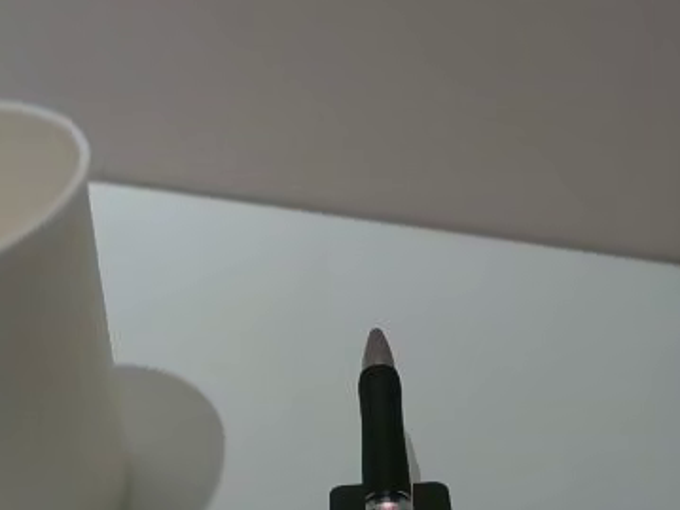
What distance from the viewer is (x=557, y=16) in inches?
10.89

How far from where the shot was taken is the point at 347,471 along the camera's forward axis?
245mm

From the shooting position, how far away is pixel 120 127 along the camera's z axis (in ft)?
1.24

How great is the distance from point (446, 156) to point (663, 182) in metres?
0.09

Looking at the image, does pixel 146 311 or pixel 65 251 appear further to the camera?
pixel 146 311

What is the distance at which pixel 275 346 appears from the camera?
293 mm

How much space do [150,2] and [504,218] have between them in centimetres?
18.2

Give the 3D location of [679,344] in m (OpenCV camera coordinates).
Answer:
(0.132, 0.035, 0.284)

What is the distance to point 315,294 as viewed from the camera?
31.6cm

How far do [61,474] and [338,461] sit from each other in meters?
0.09

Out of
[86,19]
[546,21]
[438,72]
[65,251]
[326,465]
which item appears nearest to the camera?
[65,251]

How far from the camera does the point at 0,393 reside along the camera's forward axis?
0.548ft

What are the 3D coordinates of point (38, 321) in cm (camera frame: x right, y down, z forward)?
(-6.6, 1.5, 16.6)

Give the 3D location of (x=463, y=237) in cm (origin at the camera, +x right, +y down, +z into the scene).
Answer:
(5.7, -0.8, 34.2)

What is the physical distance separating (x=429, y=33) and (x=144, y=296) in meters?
0.16

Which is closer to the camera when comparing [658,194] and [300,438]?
[300,438]

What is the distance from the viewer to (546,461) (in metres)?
0.24

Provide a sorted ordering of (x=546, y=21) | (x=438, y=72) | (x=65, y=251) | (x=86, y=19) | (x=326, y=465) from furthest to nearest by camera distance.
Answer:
1. (x=86, y=19)
2. (x=438, y=72)
3. (x=546, y=21)
4. (x=326, y=465)
5. (x=65, y=251)

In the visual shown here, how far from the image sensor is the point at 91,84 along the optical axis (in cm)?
36.6

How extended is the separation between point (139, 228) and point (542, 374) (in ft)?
0.65

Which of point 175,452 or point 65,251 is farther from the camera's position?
point 175,452

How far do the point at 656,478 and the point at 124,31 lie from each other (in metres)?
0.28

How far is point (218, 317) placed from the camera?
1.009 feet
